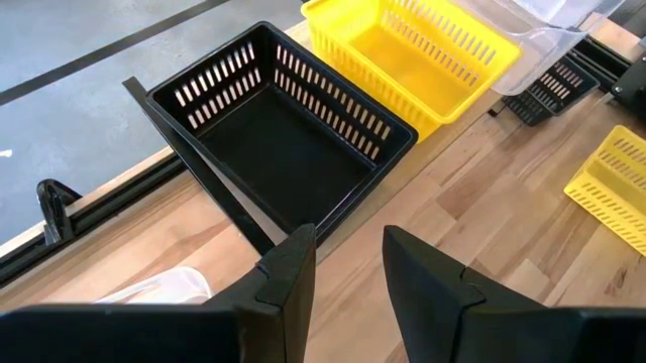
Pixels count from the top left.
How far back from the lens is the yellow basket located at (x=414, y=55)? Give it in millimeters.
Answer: 351
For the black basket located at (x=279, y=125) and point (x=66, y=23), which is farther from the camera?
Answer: point (x=66, y=23)
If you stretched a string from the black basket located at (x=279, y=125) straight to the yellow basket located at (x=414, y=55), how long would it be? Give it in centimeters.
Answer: 17.5
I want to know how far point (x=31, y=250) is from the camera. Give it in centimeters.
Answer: 35.6
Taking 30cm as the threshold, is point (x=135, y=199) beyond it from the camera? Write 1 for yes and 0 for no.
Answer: 1
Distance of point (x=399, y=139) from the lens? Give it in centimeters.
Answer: 23.3
